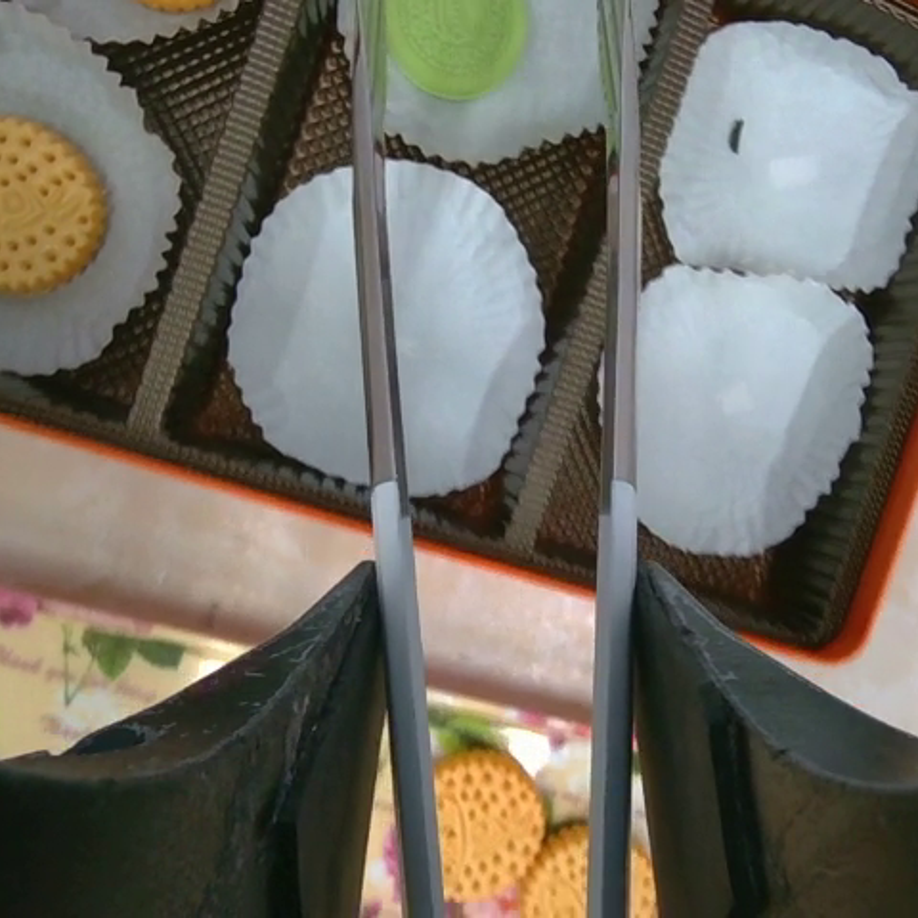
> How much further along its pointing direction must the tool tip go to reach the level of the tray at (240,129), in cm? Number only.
12.2
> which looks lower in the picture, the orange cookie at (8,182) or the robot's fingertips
the robot's fingertips
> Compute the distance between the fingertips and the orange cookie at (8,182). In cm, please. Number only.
19.2
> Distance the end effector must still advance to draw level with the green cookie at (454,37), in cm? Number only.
18.5
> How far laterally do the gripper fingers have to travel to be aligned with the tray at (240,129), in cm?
left by 7.2
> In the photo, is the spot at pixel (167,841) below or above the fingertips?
below
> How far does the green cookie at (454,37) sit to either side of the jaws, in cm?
left by 2.1
